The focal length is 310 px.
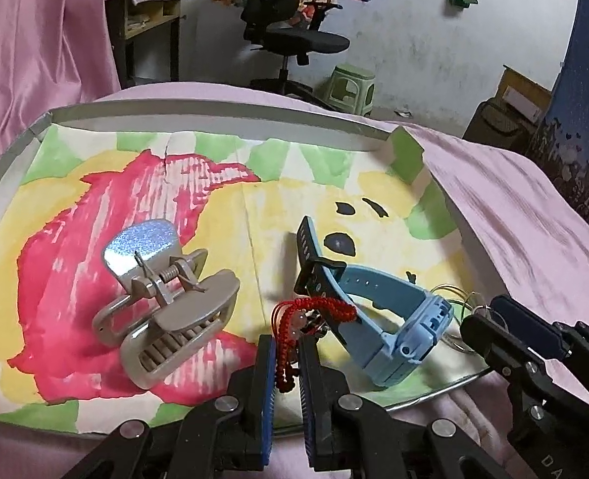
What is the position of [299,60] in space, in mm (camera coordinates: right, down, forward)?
(34, -956, 1421)

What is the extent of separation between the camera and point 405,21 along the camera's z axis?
62.37 inches

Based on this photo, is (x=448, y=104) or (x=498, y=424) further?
(x=448, y=104)

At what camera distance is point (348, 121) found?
29.2 centimetres

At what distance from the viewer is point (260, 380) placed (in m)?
0.086

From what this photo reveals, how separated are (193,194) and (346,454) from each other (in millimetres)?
182

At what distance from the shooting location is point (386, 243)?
0.217 metres

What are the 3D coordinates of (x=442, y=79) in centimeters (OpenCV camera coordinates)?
(113.4, -125.8, 191.8)

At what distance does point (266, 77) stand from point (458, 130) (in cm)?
165.8

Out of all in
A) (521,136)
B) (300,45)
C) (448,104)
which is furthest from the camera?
(448,104)

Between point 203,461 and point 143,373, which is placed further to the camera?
point 143,373

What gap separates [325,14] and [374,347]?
1939 millimetres

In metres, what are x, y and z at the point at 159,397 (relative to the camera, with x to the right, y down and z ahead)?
(-0.056, 0.064, 0.105)

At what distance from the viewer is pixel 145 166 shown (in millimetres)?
211

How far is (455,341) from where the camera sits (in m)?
0.166

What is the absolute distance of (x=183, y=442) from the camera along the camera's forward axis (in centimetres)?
5.6

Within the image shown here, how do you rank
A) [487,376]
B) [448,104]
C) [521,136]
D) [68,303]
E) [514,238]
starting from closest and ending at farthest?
[68,303]
[487,376]
[514,238]
[521,136]
[448,104]

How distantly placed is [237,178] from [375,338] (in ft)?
0.513

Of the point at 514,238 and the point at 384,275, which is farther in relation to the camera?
the point at 514,238

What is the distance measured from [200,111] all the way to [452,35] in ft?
7.683

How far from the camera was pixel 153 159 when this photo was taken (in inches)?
8.62

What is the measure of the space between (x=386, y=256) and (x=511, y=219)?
227 millimetres

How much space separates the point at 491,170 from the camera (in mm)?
400
